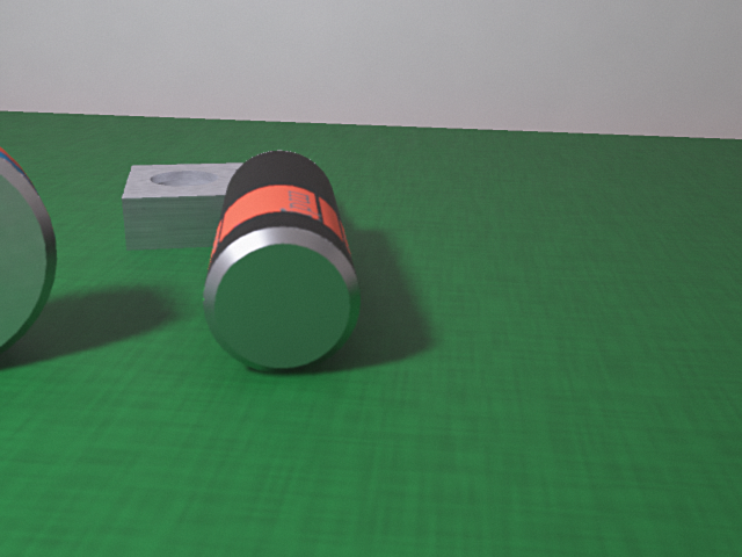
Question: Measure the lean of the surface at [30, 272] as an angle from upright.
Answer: 0°

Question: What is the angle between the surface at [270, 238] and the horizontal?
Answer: 47°

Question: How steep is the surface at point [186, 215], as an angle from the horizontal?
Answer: 90°

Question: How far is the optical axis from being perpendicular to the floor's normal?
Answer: 20°

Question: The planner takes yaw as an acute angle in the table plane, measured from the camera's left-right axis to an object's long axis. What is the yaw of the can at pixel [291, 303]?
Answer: 84°

